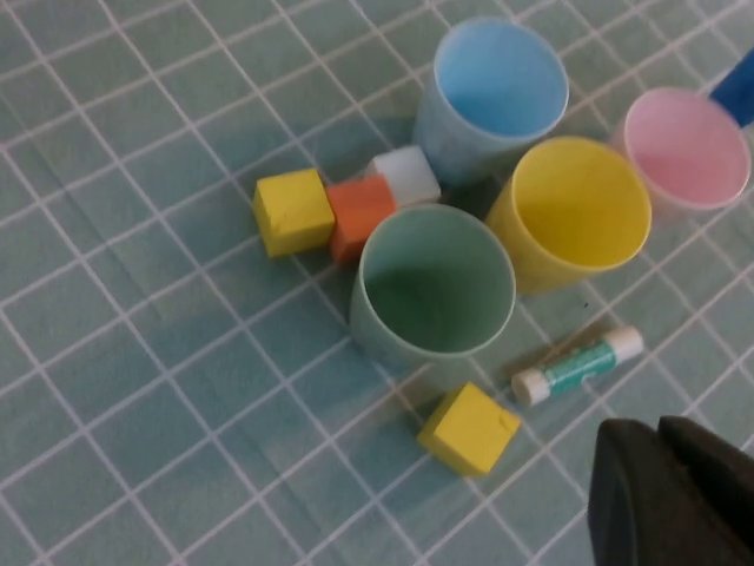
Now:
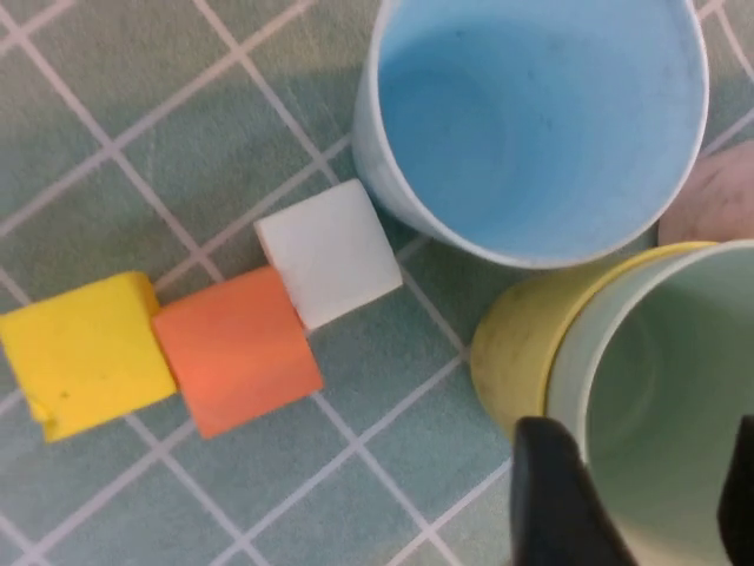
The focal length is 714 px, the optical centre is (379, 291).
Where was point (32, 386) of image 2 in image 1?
[271, 208]
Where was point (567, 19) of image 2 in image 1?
[509, 72]
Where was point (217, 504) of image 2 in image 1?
[339, 315]
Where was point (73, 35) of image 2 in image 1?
[282, 93]
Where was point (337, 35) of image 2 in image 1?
[403, 102]
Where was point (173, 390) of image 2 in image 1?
[333, 220]
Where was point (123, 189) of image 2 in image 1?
[300, 158]
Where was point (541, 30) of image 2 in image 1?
[499, 80]
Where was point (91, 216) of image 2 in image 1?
[285, 168]
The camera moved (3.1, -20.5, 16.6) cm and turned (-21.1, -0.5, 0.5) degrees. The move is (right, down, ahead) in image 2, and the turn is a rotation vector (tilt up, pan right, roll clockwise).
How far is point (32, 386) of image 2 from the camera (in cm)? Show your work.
Same point in image 1: (271, 208)
Lens distortion: small
Without the rotation = (271, 208) rotated by (21.1, 0.5, -0.5) degrees = (263, -83)
Shift in y = -83 - 386 = -469 px
Pixels from centre = -83 - 291 = -374 px
Depth = (focal length · move down - pixels from centre · move ahead) / shift = (714 · (-20.5) - (-374) · 16.6) / (-469) = (-14637 - (-6208.4)) / (-469) = -8428.6 / (-469) = 18.0 cm
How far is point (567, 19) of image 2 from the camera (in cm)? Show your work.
Same point in image 1: (509, 72)
Lens distortion: small
Without the rotation = (509, 72) rotated by (21.1, 0.5, -0.5) degrees = (541, -272)
Shift in y = -272 - 19 = -291 px
Pixels from centre = -272 - 291 = -563 px
Depth = (focal length · move down - pixels from centre · move ahead) / shift = (714 · (-20.5) - (-563) · 16.6) / (-291) = (-14637 - (-9345.8)) / (-291) = -5291.2 / (-291) = 18.2 cm
